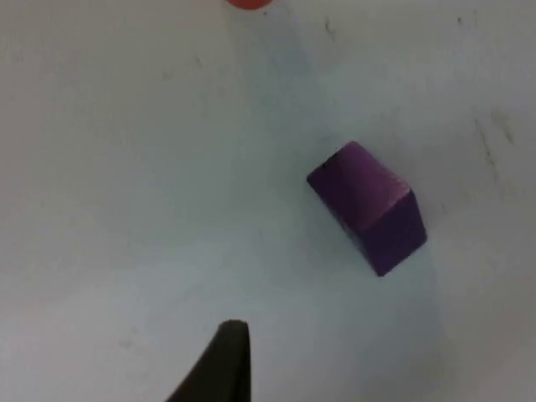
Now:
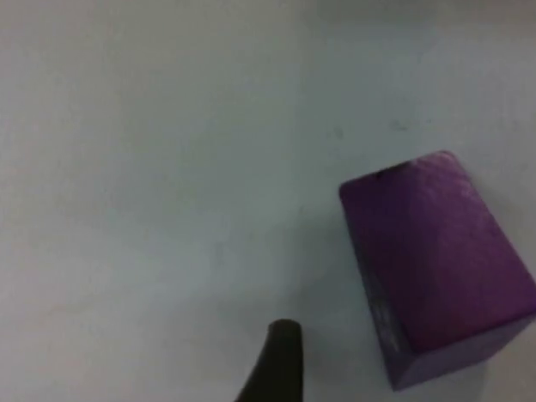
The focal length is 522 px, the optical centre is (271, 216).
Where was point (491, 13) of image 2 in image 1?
[352, 66]
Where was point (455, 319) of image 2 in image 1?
[378, 207]
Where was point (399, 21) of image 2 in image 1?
[308, 88]
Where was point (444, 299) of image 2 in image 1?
[371, 201]
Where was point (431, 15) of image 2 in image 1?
[322, 79]
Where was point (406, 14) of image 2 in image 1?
[310, 84]
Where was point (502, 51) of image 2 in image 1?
[366, 80]
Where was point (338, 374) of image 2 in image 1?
[355, 275]
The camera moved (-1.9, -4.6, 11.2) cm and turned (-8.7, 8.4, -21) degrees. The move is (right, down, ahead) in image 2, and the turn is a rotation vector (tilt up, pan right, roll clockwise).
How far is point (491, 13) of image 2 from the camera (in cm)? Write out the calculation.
Same point in image 1: (352, 66)
Lens distortion: small
With the camera's turn undone = (352, 66) rotated by (8.7, -8.4, 21) degrees = (343, 9)
Disparity in x = 343 - 491 = -148 px
Pixels from centre = 343 - 271 = 72 px
Depth = (focal length * move right - pixels from centre * move ahead) / disparity = (522 * (-1.9) - 72 * 11.2) / (-148) = (-991.8 - 806.4) / (-148) = -1798.2 / (-148) = 12.2 cm
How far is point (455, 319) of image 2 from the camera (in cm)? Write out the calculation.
Same point in image 1: (378, 207)
Lens distortion: small
With the camera's turn undone = (378, 207) rotated by (8.7, -8.4, 21) degrees = (313, 155)
Disparity in y = 155 - 319 = -164 px
Pixels from centre = 155 - 216 = -61 px
Depth = (focal length * move down - pixels from centre * move ahead) / disparity = (522 * (-4.6) - (-61) * 11.2) / (-164) = (-2401.2 - (-683.2)) / (-164) = -1718 / (-164) = 10.5 cm
